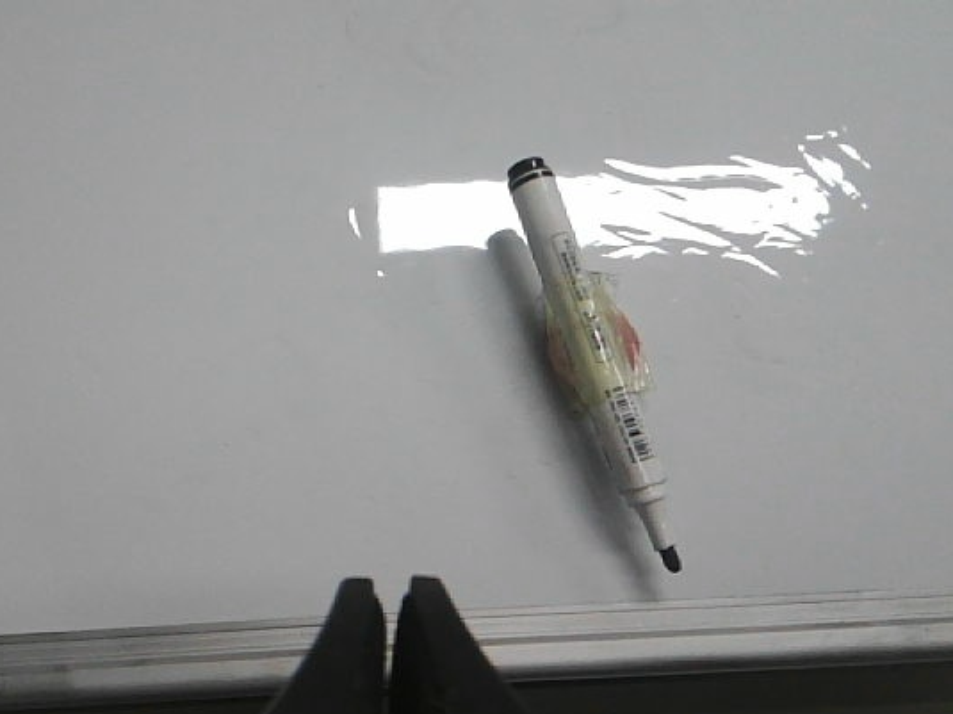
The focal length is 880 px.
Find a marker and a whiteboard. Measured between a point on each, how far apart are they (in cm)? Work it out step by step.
Marker: at (608, 399), depth: about 27.0 cm
Whiteboard: at (180, 351), depth: about 29.2 cm
Offset in the image plane: about 13.8 cm
Depth offset = 29.2 - 27.0 = 2.2 cm
Straight-line distance = sqrt(offset in the image plane^2 + depth offset^2) = sqrt(13.8^2 + 2.2^2) = 14.0 cm
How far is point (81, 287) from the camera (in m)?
0.296
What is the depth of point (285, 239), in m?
0.306
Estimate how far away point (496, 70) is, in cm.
33.0
